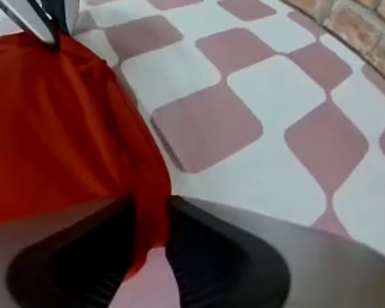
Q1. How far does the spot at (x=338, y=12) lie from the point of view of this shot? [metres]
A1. 0.234

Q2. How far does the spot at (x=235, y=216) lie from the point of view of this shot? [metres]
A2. 0.092

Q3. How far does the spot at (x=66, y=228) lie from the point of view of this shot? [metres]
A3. 0.074

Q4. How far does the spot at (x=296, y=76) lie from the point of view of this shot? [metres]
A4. 0.211

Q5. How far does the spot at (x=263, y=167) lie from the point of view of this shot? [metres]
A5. 0.162

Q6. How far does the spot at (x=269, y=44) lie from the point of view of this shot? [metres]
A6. 0.230

